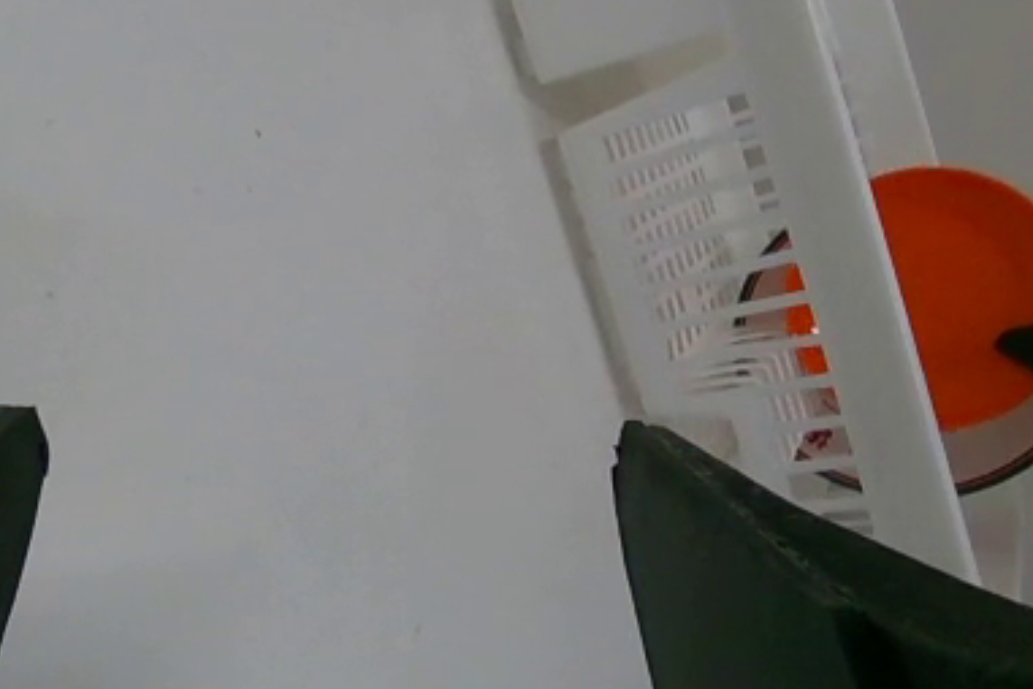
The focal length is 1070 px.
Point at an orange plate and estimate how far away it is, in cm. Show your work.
Position in the image: (988, 269)
Edge pixels: (957, 168), (1023, 400)
Apparent size = sqrt((1023 - 957)^2 + (400 - 168)^2) = 241 px
True size: about 13.6 cm
Distance = focal length * true size / apparent size = 1070 * 13.6 / 241 = 60.4 cm
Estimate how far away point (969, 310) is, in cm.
60.6
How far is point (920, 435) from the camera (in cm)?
45.2
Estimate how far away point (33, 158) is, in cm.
27.8
